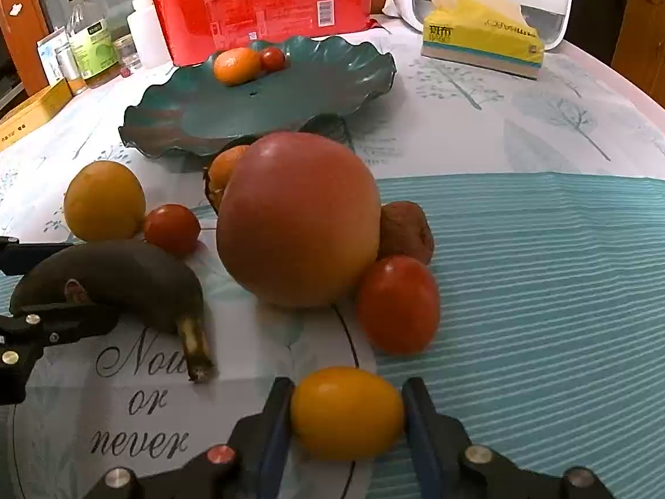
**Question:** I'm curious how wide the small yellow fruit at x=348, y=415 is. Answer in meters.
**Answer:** 0.03 m

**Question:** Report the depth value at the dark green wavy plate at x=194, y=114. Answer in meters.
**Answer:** 0.26 m

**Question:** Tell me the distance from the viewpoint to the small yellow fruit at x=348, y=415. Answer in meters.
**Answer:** 0.10 m

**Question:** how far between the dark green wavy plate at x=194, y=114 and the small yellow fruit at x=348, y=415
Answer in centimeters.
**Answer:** 29 cm

